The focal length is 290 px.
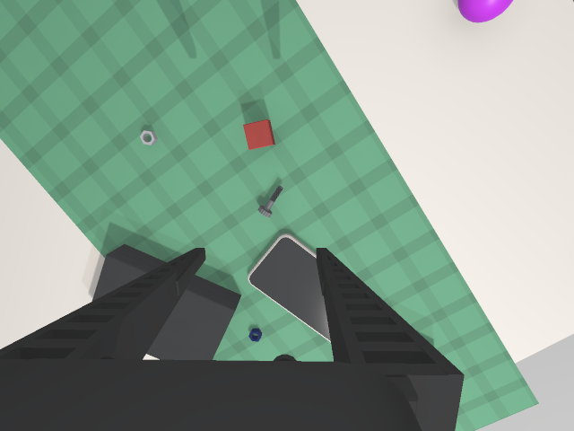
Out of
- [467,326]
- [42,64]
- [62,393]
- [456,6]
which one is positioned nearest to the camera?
[62,393]

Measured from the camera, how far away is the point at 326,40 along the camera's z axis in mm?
262

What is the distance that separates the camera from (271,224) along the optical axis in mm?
309

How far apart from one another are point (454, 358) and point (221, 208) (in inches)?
12.30

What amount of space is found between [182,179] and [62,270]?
185mm

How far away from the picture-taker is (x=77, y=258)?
1.092 ft

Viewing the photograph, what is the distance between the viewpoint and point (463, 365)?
0.339 m

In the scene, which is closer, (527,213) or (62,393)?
(62,393)

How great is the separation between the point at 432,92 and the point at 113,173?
321 mm

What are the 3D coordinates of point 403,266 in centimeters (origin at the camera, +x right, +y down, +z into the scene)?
(12.3, 5.4, 31.2)

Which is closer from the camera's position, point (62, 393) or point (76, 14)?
point (62, 393)

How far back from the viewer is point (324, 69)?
0.268 m

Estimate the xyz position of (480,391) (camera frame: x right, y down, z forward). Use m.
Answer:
(0.227, 0.206, 0.346)

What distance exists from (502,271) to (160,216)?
0.365 m

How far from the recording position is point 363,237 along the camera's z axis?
307mm

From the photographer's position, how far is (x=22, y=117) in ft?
0.969

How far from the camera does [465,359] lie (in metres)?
0.337
